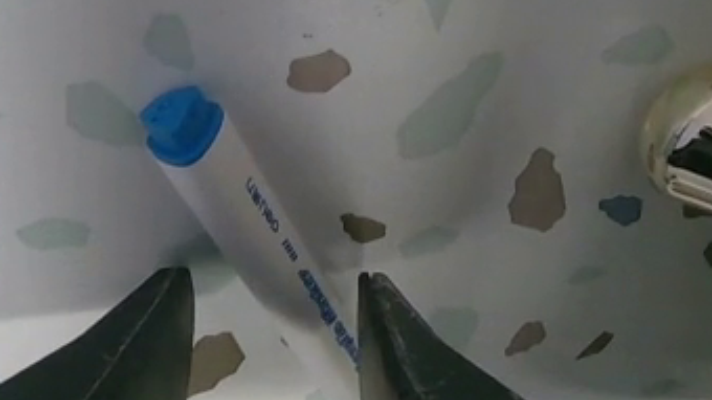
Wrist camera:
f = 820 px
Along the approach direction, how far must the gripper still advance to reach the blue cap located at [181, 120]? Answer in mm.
approx. 5 mm
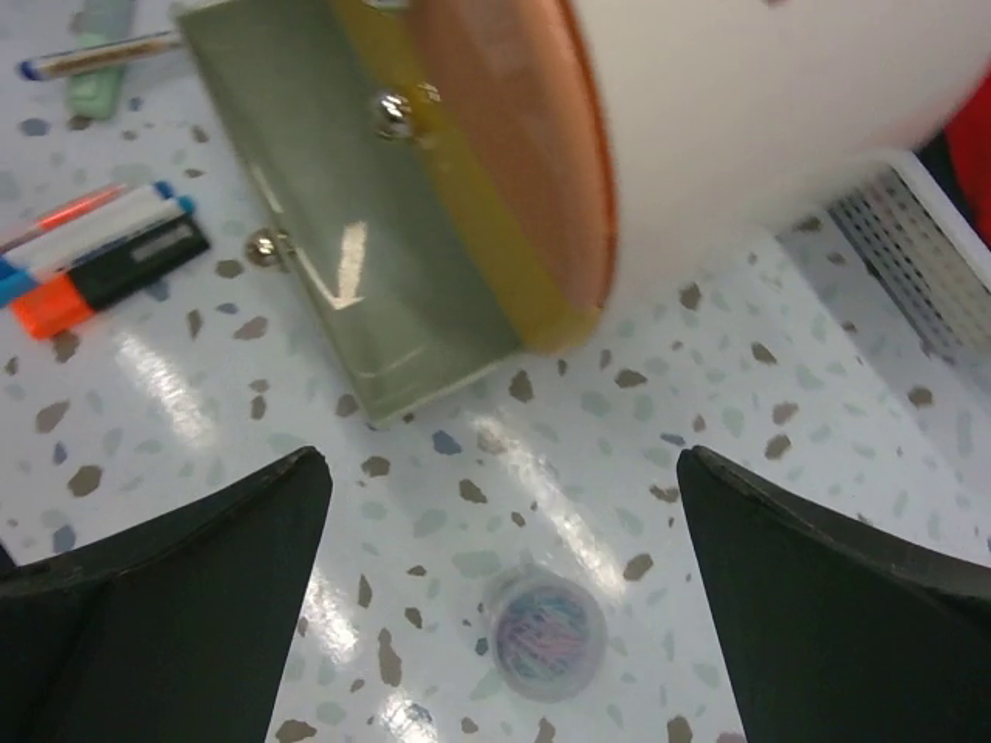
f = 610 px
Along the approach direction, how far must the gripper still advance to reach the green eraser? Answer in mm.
approx. 272 mm
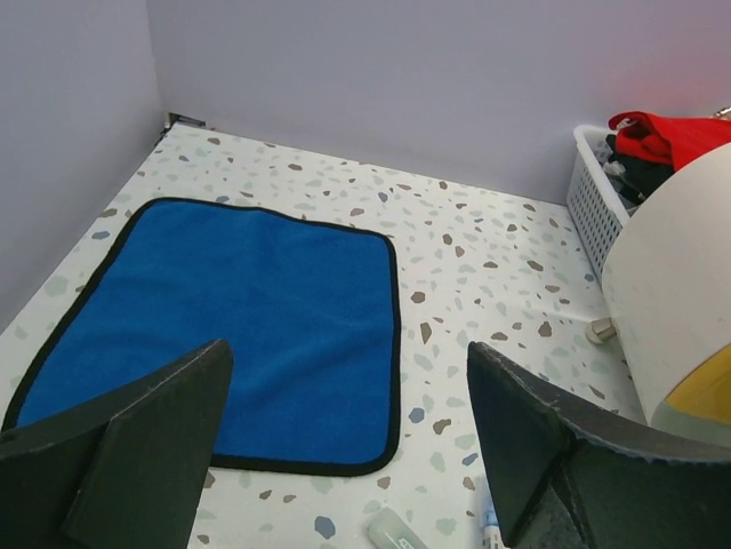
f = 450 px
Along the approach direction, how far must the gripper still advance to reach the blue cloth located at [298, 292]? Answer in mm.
approx. 199 mm
